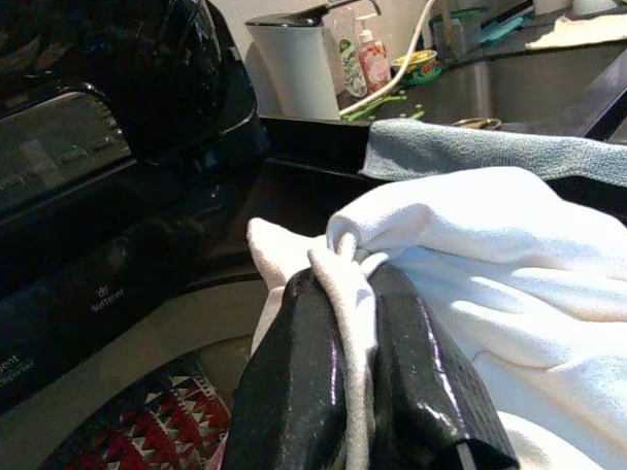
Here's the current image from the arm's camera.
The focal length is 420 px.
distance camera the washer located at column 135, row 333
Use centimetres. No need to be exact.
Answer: Approx. 44 cm
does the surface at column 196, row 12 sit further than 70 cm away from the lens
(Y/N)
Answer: N
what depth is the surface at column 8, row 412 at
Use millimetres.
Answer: Approx. 362 mm
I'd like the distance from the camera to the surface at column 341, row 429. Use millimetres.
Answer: Approx. 58 mm
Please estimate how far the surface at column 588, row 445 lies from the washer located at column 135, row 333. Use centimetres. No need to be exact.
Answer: Approx. 43 cm
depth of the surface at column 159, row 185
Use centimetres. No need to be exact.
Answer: Approx. 37 cm
